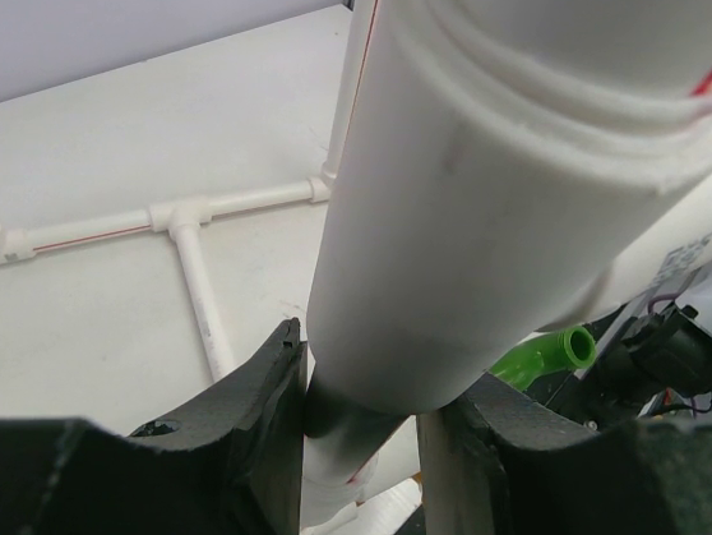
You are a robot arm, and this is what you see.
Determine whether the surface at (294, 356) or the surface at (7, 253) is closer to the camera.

the surface at (294, 356)

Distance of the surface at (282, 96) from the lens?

29.1 inches

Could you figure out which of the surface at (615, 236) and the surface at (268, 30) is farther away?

the surface at (268, 30)

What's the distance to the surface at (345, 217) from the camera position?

2.8 inches

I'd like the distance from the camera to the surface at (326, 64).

31.5 inches

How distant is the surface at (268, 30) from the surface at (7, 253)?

20.9 inches

